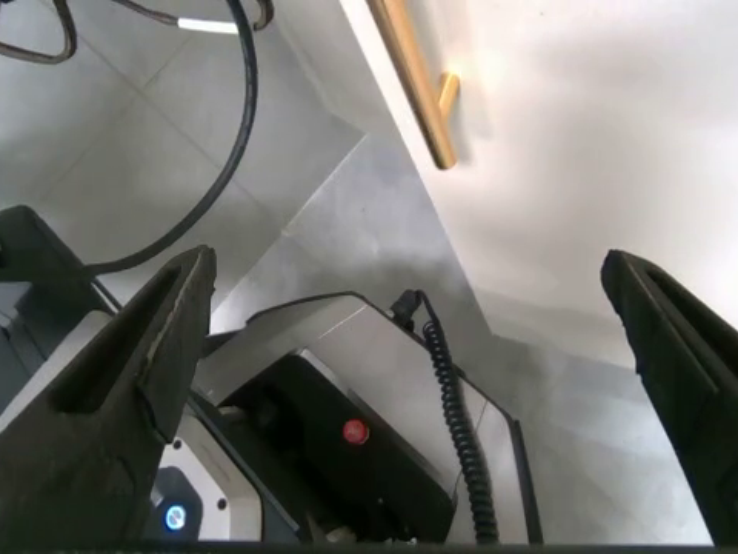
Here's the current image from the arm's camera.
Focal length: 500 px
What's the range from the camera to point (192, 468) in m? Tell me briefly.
Looks like 0.517 m.
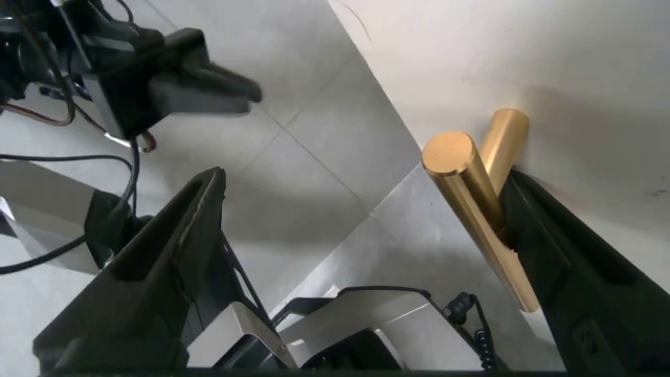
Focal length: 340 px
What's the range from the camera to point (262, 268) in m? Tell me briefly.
Looks like 1.042 m.
